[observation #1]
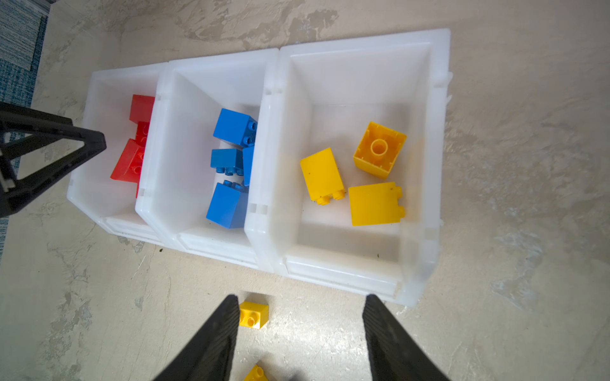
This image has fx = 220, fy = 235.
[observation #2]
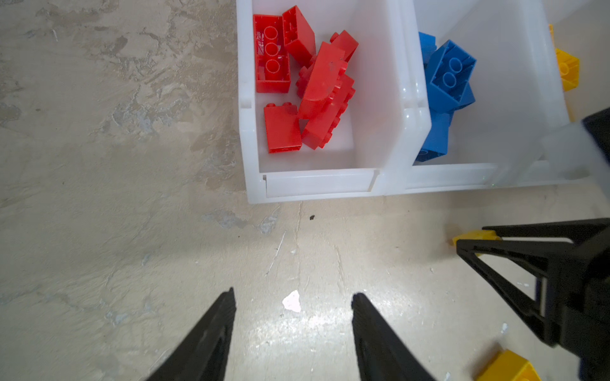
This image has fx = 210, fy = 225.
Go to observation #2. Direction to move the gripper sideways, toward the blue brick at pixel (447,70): right.
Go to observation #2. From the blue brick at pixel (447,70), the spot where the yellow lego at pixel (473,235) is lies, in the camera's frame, 4.0cm right, 14.3cm down and 2.1cm forward.
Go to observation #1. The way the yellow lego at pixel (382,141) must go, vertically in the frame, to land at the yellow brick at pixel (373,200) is down.
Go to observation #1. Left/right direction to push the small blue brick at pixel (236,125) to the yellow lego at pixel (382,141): right.
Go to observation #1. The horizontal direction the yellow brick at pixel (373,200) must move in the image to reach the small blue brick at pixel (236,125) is left.
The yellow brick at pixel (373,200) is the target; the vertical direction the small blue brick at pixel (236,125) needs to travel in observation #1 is down.
